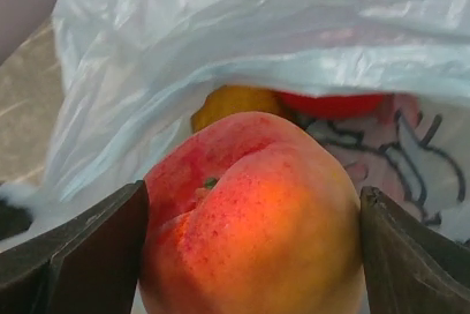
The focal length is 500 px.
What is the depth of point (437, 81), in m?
0.188
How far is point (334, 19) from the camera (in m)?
0.196
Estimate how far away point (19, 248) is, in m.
0.095
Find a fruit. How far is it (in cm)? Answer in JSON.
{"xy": [250, 268], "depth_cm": 12.1}
